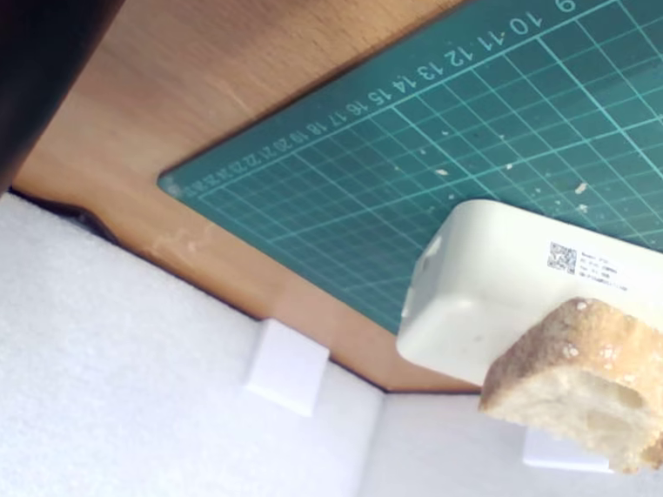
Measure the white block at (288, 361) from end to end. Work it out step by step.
Physical size ≈ 7.0 cm
Edges: (276, 402), (297, 331)
Apparent size = √((297 − 276)² + (402 − 331)²) = 74 px
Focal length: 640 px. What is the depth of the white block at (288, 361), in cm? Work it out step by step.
Distance = focal length × physical size ÷ apparent size = 640 × 7.0 ÷ 74 = 60.5 cm
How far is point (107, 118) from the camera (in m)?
0.388
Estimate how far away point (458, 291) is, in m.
0.319
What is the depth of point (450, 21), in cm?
24.5
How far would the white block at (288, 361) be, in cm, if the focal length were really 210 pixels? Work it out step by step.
Distance = focal length × physical size ÷ apparent size = 210 × 7.0 ÷ 74 = 19.9 cm
